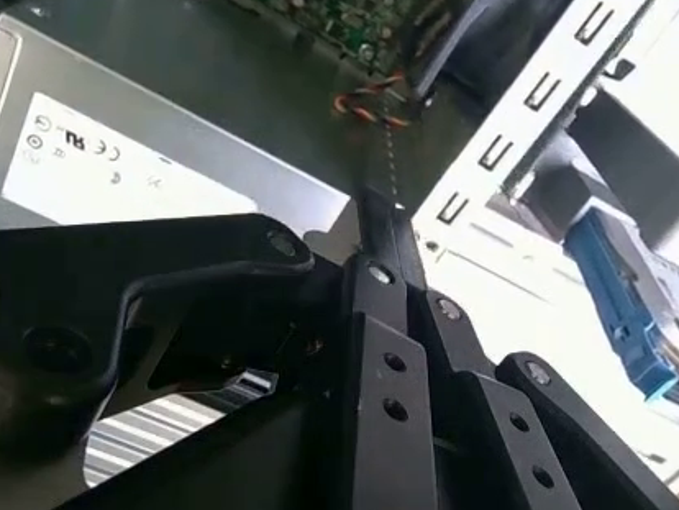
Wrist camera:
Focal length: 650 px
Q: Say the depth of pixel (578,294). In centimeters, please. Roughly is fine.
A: 43 centimeters.
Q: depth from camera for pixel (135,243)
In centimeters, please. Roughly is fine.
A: 9 centimeters.
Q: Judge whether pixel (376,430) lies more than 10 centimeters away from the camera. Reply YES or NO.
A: NO.
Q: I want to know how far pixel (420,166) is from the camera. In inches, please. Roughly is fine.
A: 10 inches.
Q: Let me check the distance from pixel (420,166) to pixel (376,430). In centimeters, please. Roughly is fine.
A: 18 centimeters.
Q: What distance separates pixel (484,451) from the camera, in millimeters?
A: 86 millimeters.
